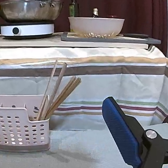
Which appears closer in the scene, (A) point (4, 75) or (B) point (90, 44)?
(A) point (4, 75)

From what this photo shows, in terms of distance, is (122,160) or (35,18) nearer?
(122,160)

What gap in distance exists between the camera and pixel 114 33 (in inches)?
23.80

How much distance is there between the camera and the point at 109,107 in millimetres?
113

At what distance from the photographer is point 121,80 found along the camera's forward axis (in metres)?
0.548

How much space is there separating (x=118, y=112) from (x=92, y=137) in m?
0.394

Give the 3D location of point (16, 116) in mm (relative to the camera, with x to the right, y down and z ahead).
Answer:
(-152, 80, 347)

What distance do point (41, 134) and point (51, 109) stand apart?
82mm

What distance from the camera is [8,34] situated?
590 mm

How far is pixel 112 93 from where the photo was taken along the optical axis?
0.564 meters

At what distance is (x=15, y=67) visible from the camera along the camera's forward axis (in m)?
0.504

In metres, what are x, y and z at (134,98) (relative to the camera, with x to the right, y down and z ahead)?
(0.182, 0.057, 0.562)

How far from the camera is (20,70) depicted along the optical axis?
0.509 m

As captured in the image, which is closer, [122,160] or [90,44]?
[122,160]

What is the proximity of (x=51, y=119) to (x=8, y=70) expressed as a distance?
0.784 ft

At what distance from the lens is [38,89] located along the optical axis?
53.8 centimetres

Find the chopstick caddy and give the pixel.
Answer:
(16,129)

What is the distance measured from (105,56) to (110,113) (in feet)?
1.408
